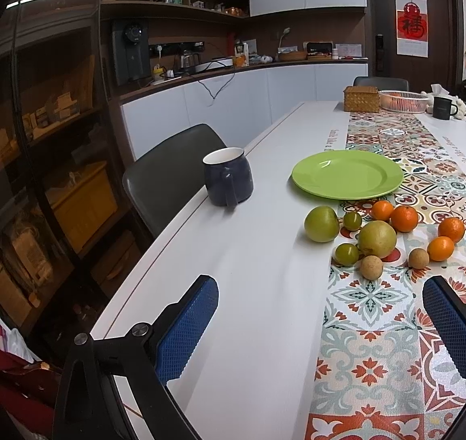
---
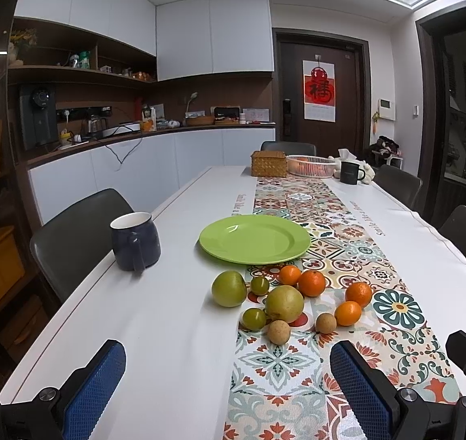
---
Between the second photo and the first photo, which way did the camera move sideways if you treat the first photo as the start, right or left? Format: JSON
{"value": "right"}
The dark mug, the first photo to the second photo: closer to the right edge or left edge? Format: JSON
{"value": "left edge"}
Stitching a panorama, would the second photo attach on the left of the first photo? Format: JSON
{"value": "no"}
